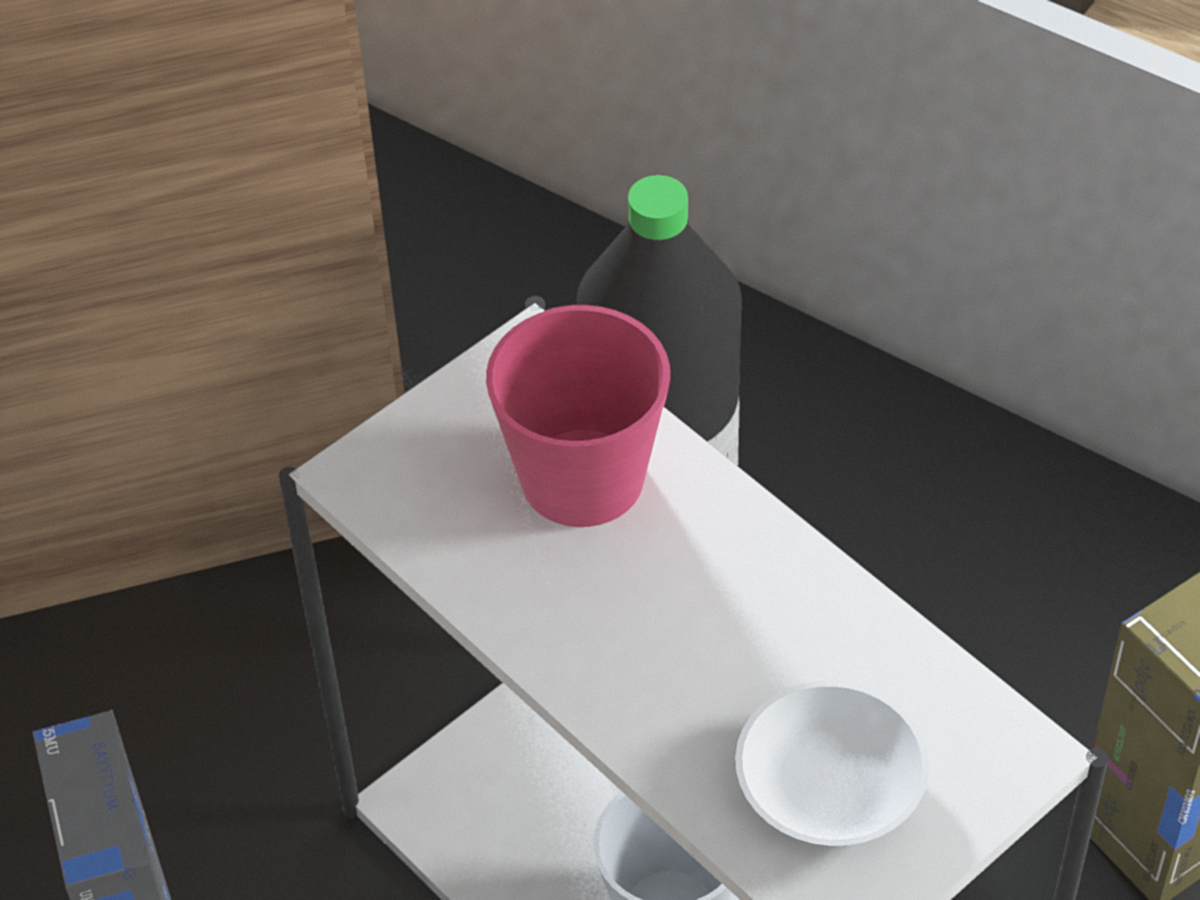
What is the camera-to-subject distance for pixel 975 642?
1.541 meters

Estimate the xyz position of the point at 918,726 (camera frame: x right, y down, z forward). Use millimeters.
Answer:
(139, 120, 1145)

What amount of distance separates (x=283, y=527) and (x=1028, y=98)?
0.505 metres

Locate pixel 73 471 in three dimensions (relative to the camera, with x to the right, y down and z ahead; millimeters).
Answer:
(-298, 12, 1487)

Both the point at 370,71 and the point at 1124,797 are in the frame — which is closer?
the point at 1124,797

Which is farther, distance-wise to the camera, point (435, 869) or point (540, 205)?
point (540, 205)

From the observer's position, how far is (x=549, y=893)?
143.3 centimetres

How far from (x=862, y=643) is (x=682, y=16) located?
545 mm

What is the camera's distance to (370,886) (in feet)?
4.756

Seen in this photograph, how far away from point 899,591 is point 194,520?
16.52 inches

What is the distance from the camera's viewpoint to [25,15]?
1234 mm

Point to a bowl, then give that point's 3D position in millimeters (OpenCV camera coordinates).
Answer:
[832,763], at (100, 135, 1130)

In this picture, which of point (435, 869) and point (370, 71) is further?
point (370, 71)

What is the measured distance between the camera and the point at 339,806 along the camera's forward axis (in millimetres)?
1482

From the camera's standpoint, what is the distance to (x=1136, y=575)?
1568 mm

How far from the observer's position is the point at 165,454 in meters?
1.499

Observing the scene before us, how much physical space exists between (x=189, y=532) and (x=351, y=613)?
0.107 meters

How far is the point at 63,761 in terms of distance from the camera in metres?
1.271
